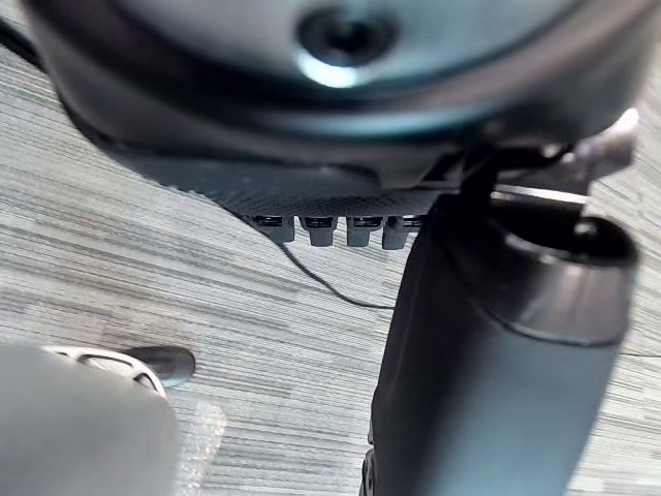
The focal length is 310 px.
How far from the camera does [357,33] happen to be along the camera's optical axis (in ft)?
0.130

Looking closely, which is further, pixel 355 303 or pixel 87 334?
pixel 355 303

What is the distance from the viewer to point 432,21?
3.7cm

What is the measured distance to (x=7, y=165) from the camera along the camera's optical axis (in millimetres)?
486

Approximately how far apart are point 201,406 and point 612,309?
0.643 meters

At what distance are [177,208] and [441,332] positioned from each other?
0.618 meters

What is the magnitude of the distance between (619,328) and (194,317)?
2.002ft

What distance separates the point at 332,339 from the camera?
25.72 inches

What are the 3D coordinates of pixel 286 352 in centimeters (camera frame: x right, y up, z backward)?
(-11.4, -17.7, -61.8)

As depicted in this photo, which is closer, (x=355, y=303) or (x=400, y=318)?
(x=400, y=318)

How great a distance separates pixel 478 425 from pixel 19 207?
705mm

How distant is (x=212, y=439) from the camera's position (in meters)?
0.560

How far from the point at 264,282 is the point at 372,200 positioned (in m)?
0.568

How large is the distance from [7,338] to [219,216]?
37.1 centimetres

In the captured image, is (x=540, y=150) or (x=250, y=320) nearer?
(x=540, y=150)

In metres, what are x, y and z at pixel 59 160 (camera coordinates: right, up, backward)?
(-0.477, 0.175, -0.512)

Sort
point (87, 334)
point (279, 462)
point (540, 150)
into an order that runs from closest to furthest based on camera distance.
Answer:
point (540, 150) < point (87, 334) < point (279, 462)

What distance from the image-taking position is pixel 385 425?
0.241 feet

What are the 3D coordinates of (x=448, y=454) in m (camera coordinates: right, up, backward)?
(0.020, -0.036, -0.059)

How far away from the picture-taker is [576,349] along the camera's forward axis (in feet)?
0.155

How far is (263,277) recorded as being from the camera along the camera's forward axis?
0.614 metres

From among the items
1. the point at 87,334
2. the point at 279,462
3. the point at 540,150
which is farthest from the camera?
the point at 279,462

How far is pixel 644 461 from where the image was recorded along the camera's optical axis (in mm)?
959
